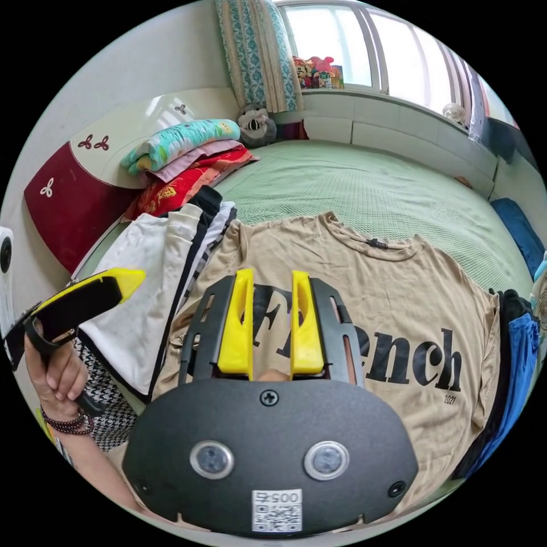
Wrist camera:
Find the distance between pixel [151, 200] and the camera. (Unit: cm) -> about 48.6 cm
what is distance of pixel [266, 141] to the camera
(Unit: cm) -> about 95.4 cm
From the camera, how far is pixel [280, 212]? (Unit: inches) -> about 14.5 in
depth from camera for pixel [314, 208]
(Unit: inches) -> about 14.2 in
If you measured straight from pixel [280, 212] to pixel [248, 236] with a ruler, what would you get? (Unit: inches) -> about 4.7 in
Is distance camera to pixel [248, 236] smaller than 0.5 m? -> yes
